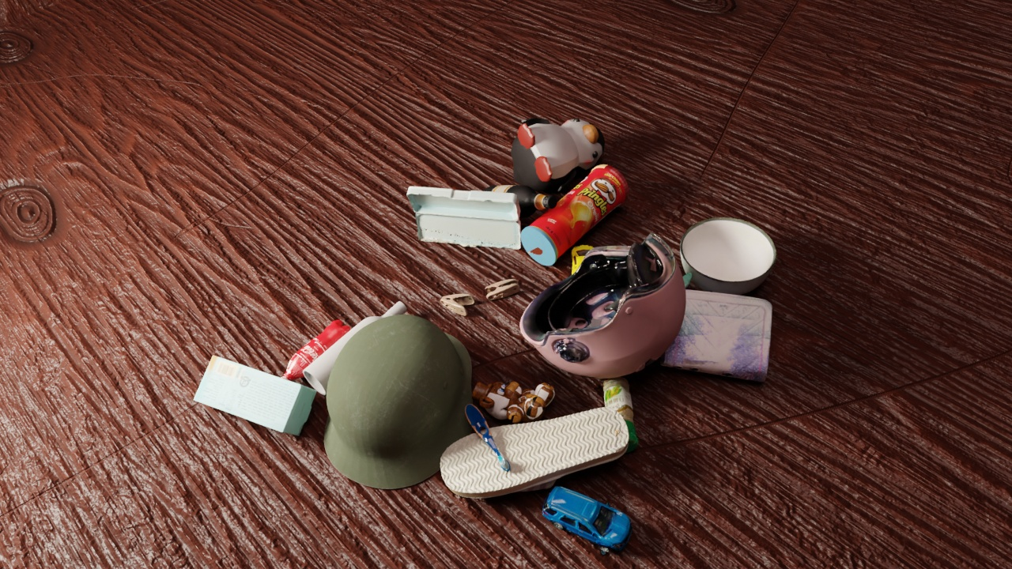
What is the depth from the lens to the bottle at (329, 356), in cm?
117.6
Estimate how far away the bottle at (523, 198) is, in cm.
132.0
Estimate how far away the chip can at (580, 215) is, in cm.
132.1
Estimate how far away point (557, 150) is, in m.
1.371
